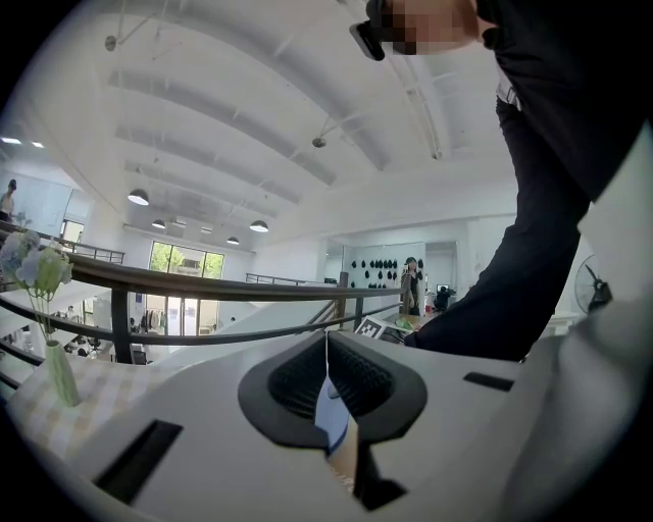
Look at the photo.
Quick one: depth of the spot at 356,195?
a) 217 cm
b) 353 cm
b
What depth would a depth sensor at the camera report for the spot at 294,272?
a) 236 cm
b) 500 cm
b
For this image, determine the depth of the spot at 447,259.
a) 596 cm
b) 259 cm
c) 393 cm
a
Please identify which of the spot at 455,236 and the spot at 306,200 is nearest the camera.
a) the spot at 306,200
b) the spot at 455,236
b
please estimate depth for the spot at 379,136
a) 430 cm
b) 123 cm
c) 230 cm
c
